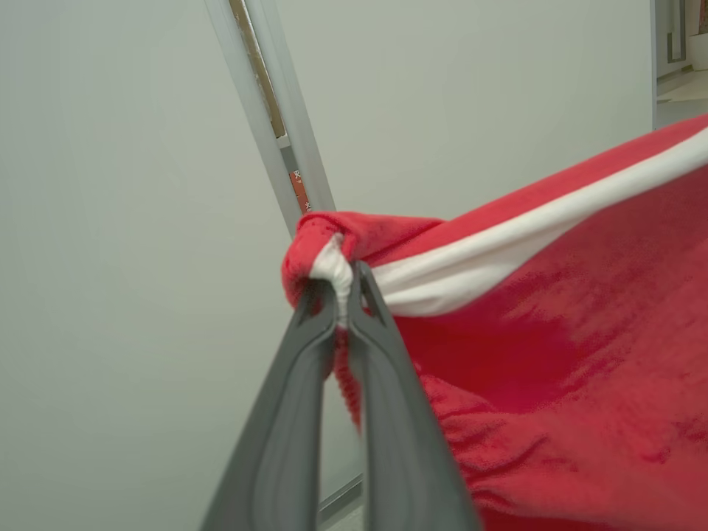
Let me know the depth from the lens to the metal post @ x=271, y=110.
505 mm
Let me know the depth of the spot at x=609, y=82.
772 mm
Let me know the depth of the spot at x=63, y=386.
467 mm
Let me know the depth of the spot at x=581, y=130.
769 mm
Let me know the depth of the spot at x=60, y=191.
415 mm
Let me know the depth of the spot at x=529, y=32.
655 mm
